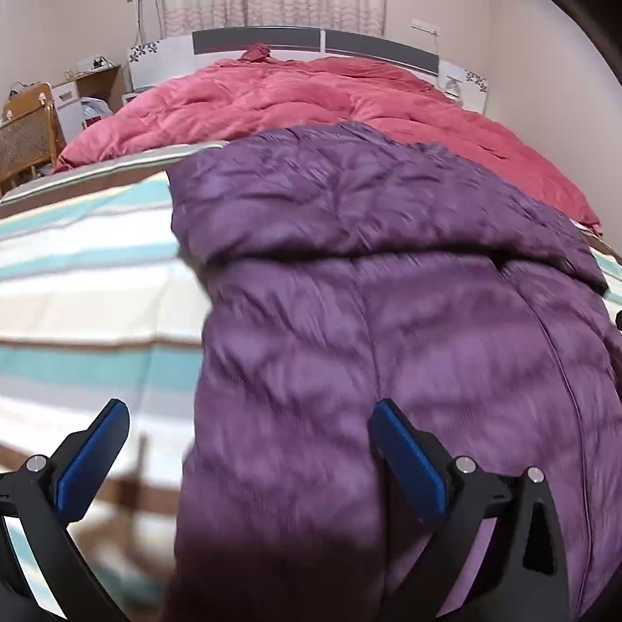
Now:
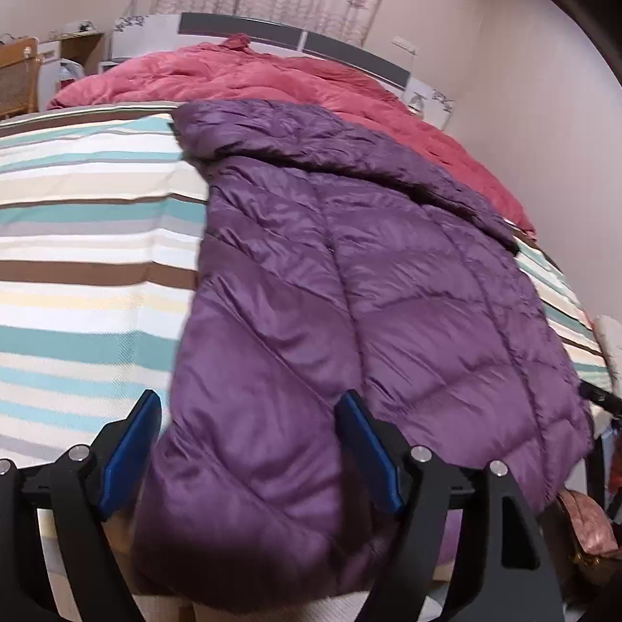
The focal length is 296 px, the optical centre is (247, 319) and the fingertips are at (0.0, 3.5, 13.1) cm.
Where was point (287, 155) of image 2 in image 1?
[319, 247]
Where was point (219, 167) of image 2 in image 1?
[219, 284]
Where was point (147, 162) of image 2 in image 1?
[138, 265]
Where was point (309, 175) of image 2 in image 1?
[354, 267]
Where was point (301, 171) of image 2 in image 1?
[343, 262]
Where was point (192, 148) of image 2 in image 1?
[185, 247]
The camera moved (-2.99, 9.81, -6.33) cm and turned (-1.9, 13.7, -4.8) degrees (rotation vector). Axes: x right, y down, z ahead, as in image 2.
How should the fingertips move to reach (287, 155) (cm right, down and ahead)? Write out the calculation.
Same point in image 1: (319, 247)
Lens distortion: too large to triangulate
Depth by eye ≈ 23.1 cm
Right of the camera ≈ 3.6 cm
Down from the camera ≈ -14.5 cm
From the fingertips = (right, down, depth) - fingertips = (3.6, -14.5, 23.1) - (0.0, 3.5, 13.1) = (3.6, -18.0, 10.0) cm
Is that point where the fingertips would close? no
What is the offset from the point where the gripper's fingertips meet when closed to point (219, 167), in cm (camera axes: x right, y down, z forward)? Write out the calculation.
Same point in image 1: (219, 284)
Lens distortion: too large to triangulate
Depth by eye ≈ 22.5 cm
Right of the camera ≈ -2.3 cm
Down from the camera ≈ -12.8 cm
From the fingertips = (right, down, depth) - fingertips = (-2.3, -12.8, 22.5) - (0.0, 3.5, 13.1) = (-2.3, -16.3, 9.4) cm
Is that point where the fingertips would close? no
